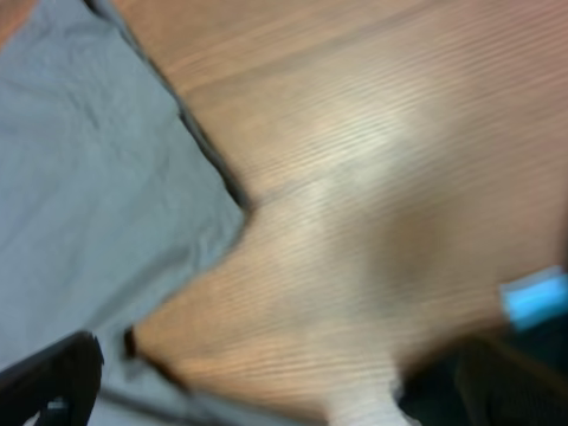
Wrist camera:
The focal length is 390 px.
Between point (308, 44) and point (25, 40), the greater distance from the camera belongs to point (25, 40).
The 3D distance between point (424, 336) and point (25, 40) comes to 452 mm.
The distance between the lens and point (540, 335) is 267 mm.
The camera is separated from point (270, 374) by 331 mm.
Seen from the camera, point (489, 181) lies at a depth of 277 mm.
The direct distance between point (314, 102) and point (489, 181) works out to 142 mm.
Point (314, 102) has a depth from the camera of 303 mm.
